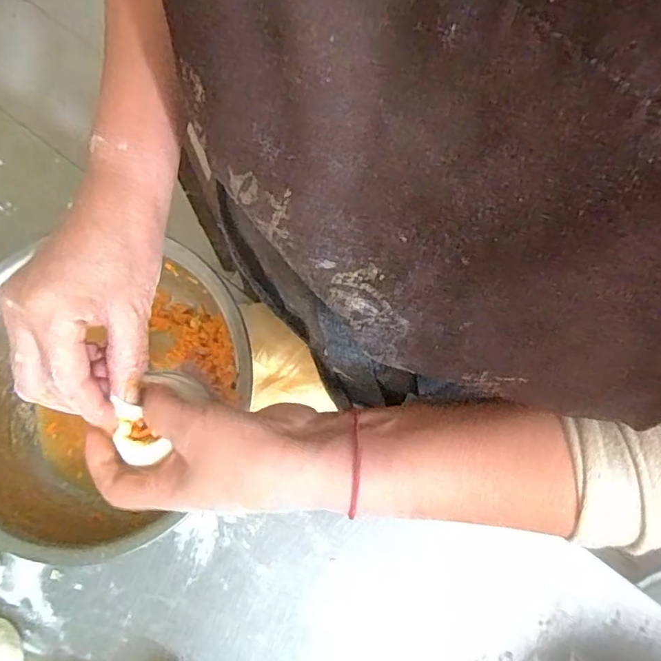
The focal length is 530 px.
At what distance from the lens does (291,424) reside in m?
0.266

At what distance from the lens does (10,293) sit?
0.260 m

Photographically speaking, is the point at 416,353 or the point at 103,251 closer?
the point at 416,353

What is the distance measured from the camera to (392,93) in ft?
0.569

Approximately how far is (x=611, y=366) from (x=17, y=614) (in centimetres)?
49.1

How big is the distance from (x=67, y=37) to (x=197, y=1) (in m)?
1.668

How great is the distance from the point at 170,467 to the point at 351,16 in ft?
0.722

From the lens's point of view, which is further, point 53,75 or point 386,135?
point 53,75

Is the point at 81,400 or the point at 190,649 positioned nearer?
the point at 81,400

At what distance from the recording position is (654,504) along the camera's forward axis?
9.32 inches

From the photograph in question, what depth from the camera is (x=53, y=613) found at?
1.425 feet

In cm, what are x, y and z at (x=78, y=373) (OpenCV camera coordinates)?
(-12.5, 2.2, 26.7)

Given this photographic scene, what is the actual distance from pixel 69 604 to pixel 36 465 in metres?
0.120

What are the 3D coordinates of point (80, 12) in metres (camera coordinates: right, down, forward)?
(-0.719, -0.914, 1.586)

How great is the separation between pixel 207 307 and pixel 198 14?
286mm

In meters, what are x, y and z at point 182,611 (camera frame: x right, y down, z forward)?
(-0.122, 0.232, 0.433)

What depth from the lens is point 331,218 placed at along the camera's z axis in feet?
0.691

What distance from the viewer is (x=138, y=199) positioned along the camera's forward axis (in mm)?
283

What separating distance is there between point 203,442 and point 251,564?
0.235 m

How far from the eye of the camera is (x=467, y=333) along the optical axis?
0.642 feet

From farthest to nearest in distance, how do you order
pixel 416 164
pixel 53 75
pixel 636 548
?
pixel 53 75 > pixel 636 548 > pixel 416 164

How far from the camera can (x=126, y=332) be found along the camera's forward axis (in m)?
0.285

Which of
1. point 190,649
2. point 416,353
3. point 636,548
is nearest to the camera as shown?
point 416,353
